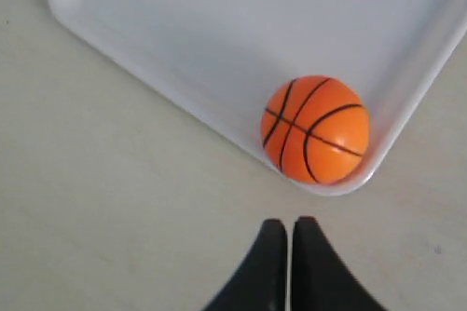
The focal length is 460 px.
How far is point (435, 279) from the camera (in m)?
0.25
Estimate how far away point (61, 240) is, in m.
0.28
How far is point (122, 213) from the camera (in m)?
0.28
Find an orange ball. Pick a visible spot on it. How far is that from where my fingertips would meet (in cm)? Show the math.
Where the fingertips would meet: pixel (289, 252), depth ≈ 12.0 cm
Orange ball: pixel (316, 129), depth ≈ 22.1 cm
Ahead = object depth − fingertip depth = 22.1 − 12.0 = 10.1 cm
Right of the fingertips ≈ 1.3 cm
Down from the fingertips ≈ -3.2 cm
Total distance = √(ahead² + right² + down²) = √(10.1² + 1.3² + (-3.2)²) = 10.7 cm
